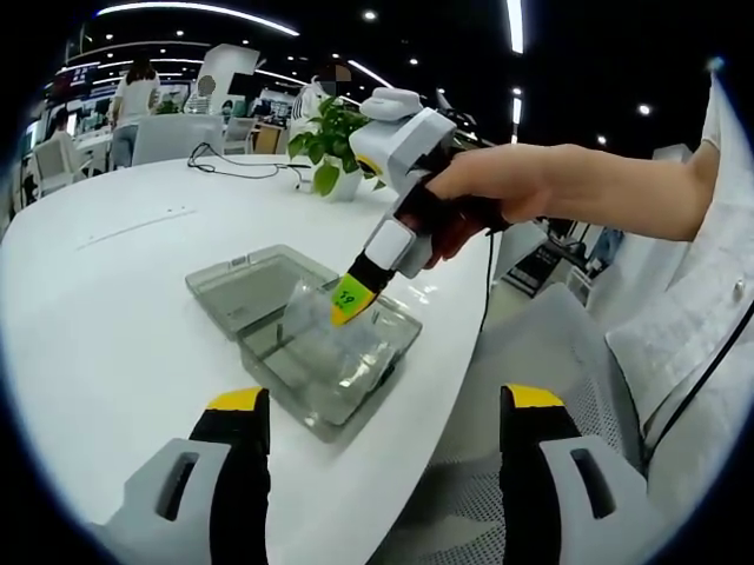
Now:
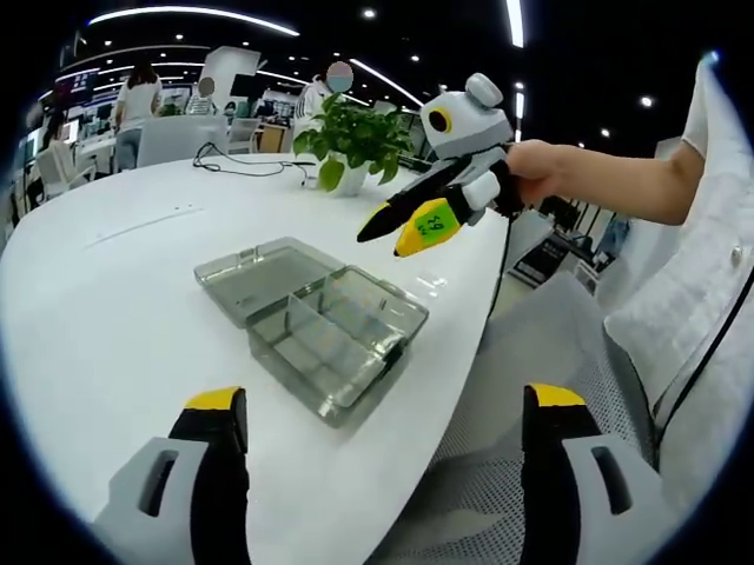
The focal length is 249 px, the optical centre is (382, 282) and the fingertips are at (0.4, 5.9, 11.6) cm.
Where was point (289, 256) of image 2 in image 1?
[280, 264]
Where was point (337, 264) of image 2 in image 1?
[330, 274]
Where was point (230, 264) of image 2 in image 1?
[221, 272]
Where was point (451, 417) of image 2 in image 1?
[444, 428]
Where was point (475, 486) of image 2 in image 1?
[470, 497]
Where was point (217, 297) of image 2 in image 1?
[208, 307]
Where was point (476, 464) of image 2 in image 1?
[471, 475]
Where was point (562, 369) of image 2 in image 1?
[557, 382]
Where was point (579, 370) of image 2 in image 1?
[574, 384]
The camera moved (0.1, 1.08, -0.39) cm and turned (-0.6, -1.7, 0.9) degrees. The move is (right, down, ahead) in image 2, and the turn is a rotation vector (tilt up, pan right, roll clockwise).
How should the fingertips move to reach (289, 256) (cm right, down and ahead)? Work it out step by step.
Same point in image 1: (280, 264)
Lens distortion: small
With the camera's turn undone = (280, 264) rotated by (0.6, 1.7, -0.9) degrees = (288, 263)
Shift in y = 263 - 256 = 7 px, too small to triangulate
Depth by eye: about 32.6 cm
Right of the camera: about -13.0 cm
Down from the camera: about -3.6 cm
Offset = (right, down, depth) - fingertips = (-13.0, -3.6, 32.6) - (0.4, 5.9, 11.6) = (-13.4, -9.5, 21.0) cm
If I closed now, would that point be between the fingertips? no
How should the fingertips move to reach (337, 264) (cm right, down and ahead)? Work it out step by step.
Same point in image 1: (330, 274)
Lens distortion: small
With the camera's turn undone = (330, 274) rotated by (0.6, 1.7, -0.9) degrees = (338, 272)
Shift in y = 272 - 264 = 8 px, too small to triangulate
Depth by eye: about 32.1 cm
Right of the camera = (x - centre x) * depth / focal length = (337 - 382) * 32.1 / 249 = -5.8 cm
Down from the camera = (y - centre y) * depth / focal length = (264 - 282) * 32.1 / 249 = -2.3 cm
Offset = (right, down, depth) - fingertips = (-5.8, -2.3, 32.1) - (0.4, 5.9, 11.6) = (-6.2, -8.2, 20.5) cm
If I closed now, would that point be between the fingertips? no
